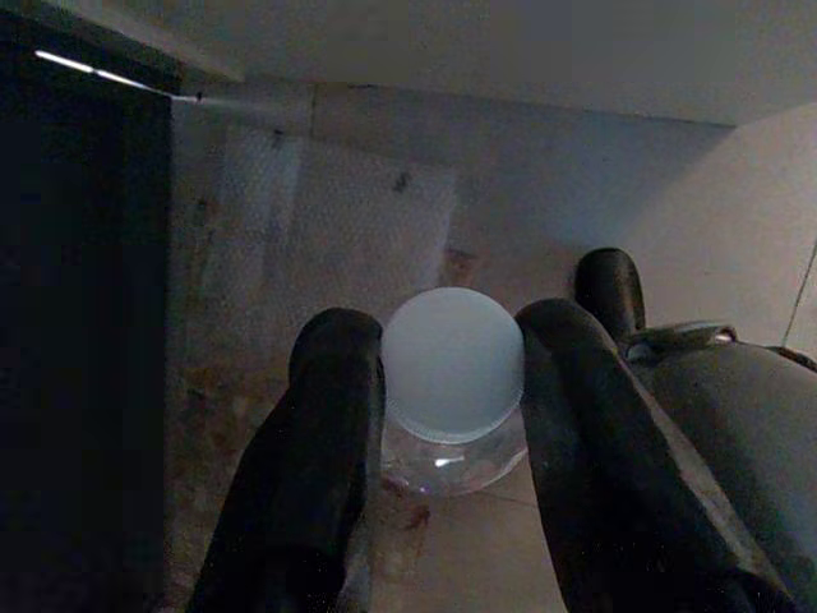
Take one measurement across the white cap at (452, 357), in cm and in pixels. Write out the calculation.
Actual size ≈ 2.9 cm
Edges: (452, 287), (452, 442)
Size in pixels = 442 - 287 = 155 px
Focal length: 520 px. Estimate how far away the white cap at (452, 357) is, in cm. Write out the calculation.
Depth = focal length × actual size / size in pixels = 520 × 2.9 / 155 = 9.7 cm
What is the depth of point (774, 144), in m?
0.550
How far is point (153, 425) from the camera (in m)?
0.802
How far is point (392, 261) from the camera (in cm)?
65.4
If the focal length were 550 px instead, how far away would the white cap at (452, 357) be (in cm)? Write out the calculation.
Depth = focal length × actual size / size in pixels = 550 × 2.9 / 155 = 10.3 cm
